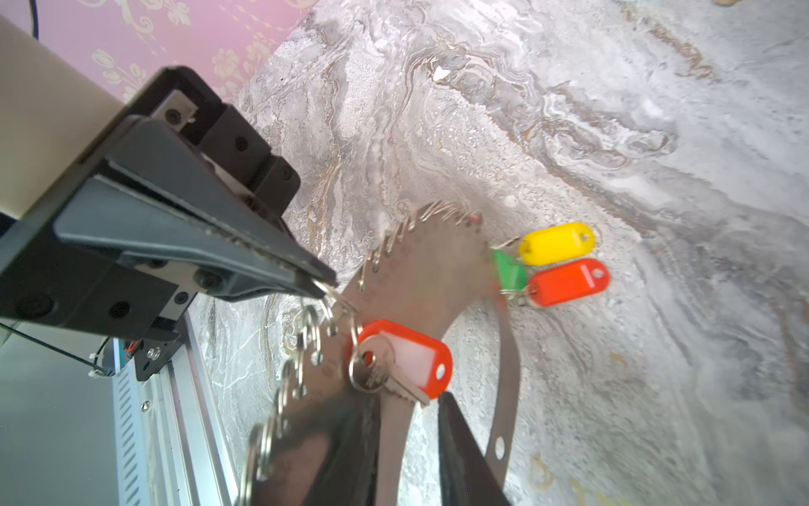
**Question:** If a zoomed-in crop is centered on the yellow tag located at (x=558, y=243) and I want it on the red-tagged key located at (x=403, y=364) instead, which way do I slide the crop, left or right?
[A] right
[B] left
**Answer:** B

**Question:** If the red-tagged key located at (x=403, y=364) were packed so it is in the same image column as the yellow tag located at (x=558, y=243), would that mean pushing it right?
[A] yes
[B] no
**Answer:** A

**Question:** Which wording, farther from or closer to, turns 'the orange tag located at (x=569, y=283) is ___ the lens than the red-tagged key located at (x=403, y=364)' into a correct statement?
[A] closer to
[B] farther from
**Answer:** B

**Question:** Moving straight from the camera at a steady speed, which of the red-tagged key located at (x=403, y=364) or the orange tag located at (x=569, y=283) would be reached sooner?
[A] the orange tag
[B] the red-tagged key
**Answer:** B

